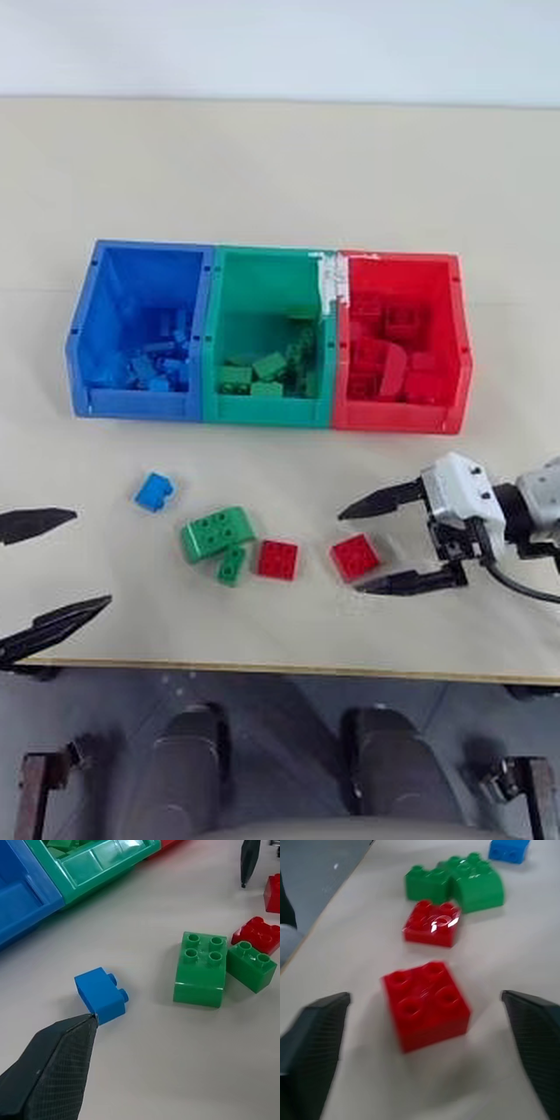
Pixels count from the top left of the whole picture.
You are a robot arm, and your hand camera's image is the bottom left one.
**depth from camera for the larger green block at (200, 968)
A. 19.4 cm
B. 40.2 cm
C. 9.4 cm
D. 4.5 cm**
A

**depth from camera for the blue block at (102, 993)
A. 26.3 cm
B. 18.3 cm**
B

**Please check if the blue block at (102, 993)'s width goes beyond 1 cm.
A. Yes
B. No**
A

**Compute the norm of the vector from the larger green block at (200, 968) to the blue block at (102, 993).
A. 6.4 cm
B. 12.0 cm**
A

